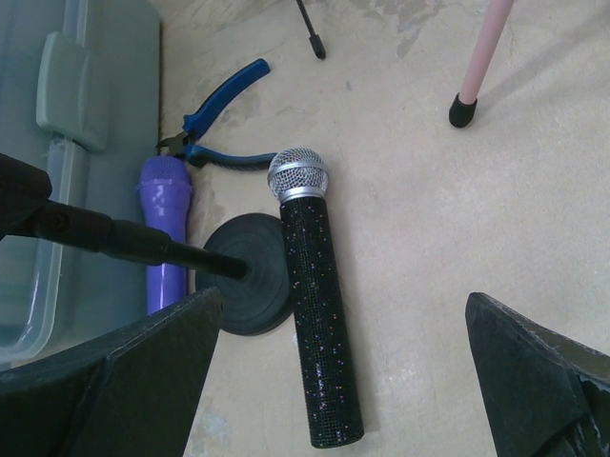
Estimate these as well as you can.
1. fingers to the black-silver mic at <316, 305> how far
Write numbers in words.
One hundred sixty-five millimetres
